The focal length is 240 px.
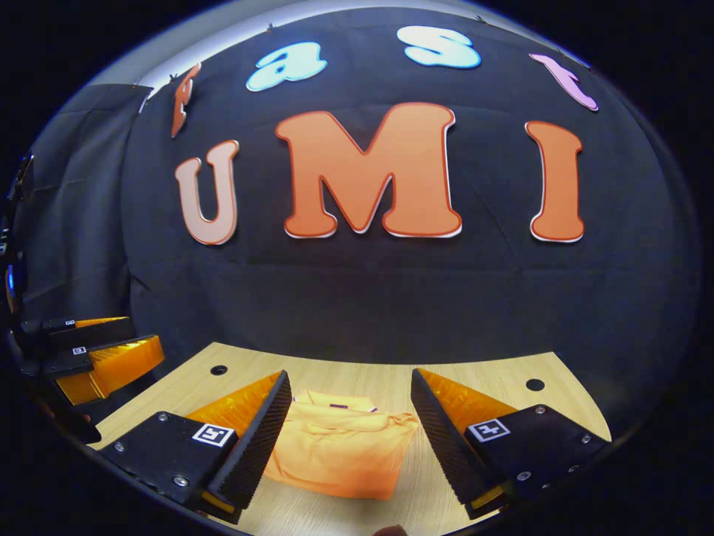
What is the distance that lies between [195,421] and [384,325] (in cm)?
50.1

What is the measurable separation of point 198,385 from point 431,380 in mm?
633

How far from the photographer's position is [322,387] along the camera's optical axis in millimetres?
500

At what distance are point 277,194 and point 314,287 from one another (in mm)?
254

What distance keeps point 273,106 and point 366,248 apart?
1.461 ft

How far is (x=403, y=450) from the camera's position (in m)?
0.290

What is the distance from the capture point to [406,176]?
1.350 ft

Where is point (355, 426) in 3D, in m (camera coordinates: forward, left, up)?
(0.360, -0.001, -0.340)

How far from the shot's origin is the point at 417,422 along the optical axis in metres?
0.363

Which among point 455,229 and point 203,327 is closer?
point 455,229

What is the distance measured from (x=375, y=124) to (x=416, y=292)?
15.70 inches

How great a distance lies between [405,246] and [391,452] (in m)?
0.440

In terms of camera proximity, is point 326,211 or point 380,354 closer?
point 326,211

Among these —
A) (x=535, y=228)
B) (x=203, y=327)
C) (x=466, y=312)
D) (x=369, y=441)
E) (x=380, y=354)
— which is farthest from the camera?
(x=203, y=327)

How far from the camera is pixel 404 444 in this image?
0.303 metres

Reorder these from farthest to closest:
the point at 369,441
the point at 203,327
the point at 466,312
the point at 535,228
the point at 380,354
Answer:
the point at 203,327
the point at 380,354
the point at 466,312
the point at 535,228
the point at 369,441

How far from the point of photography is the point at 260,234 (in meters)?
0.520

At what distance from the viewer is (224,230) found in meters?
0.543

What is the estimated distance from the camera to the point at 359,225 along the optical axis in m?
0.461

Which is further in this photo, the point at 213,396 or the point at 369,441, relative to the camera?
the point at 213,396

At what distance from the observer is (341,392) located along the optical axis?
47.8 centimetres

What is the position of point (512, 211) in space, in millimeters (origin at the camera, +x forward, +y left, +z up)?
(387, -310, 129)

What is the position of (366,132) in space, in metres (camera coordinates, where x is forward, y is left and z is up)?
(0.397, -0.022, 0.302)
